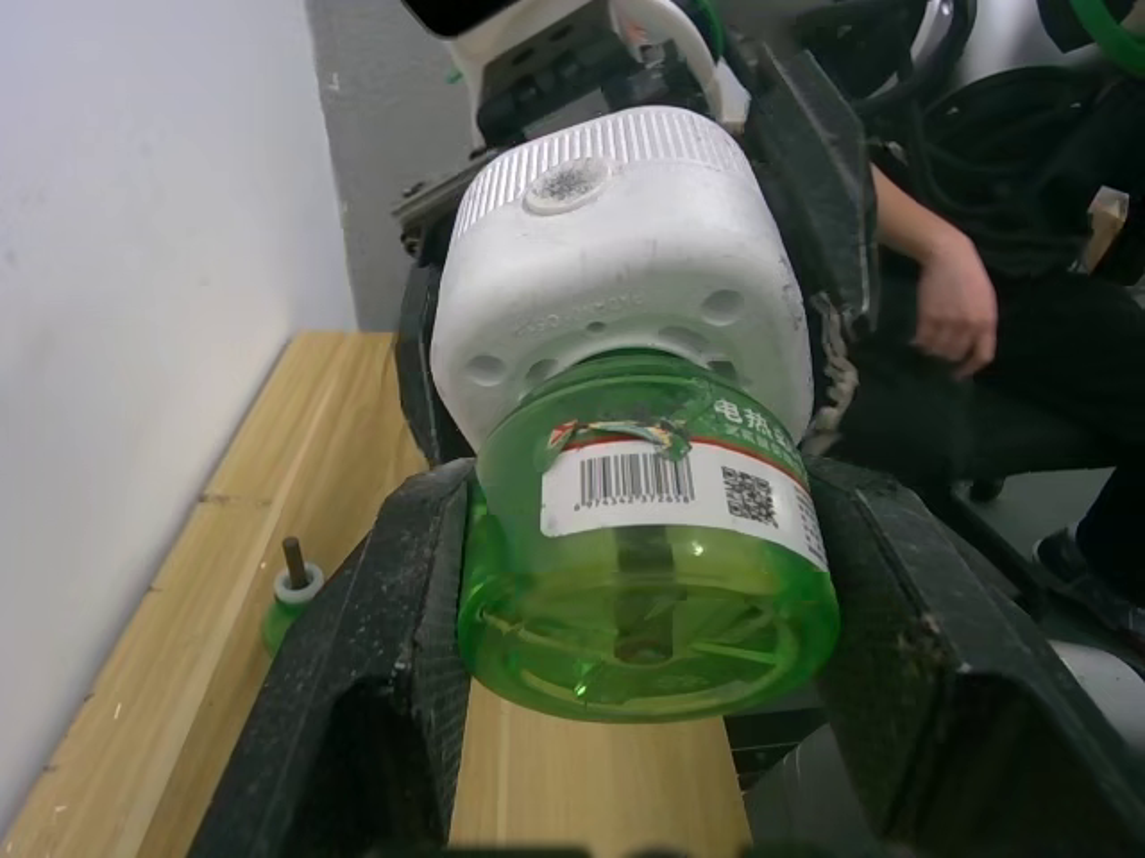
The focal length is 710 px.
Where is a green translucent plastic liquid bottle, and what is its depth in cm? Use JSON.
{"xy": [650, 581], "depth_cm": 6.3}
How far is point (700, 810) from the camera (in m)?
0.281
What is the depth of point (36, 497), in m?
0.295
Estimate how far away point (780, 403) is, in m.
0.097
